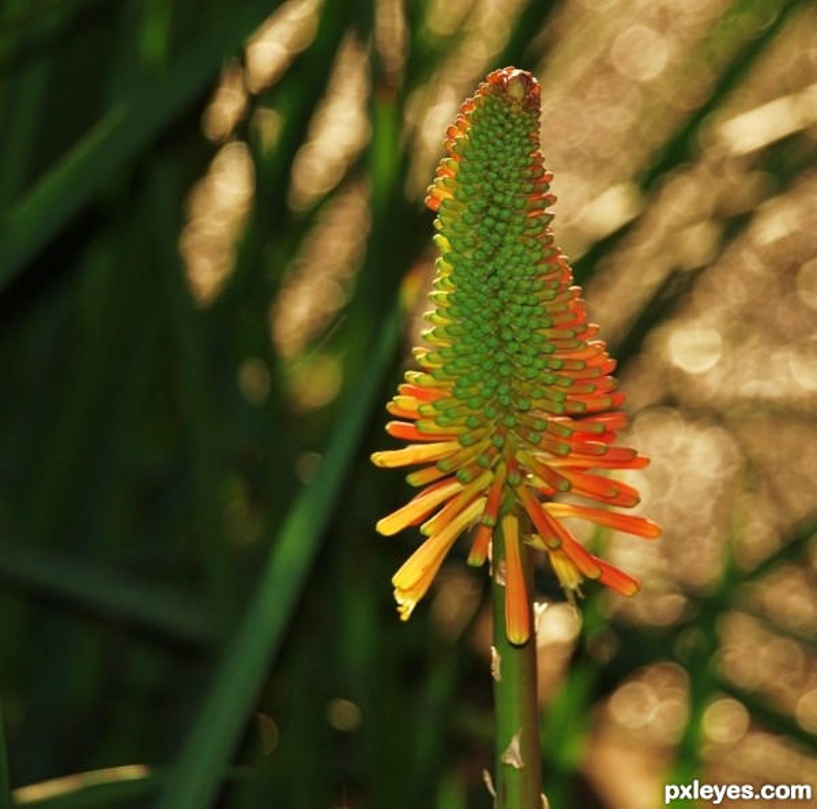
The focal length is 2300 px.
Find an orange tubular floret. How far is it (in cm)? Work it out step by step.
Pixel: (606, 519)
Edge pixels: (543, 505), (659, 531)
Size in the image = sqrt((659 - 543)^2 + (531 - 505)^2) = 119 px
Physical size ≈ 3.1 cm
Depth = focal length * physical size / size in the image = 2300 * 3.1 / 119 = 59.9 cm
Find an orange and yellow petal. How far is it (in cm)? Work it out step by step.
Pixel: (429, 560)
Edge pixels: (398, 608), (481, 497)
Size in the image = sqrt((481 - 398)^2 + (608 - 497)^2) = 139 px
Physical size ≈ 3.6 cm
Depth = focal length * physical size / size in the image = 2300 * 3.6 / 139 = 59.6 cm
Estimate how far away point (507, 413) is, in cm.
60.7
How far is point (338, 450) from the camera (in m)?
0.76
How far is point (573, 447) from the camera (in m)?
0.61
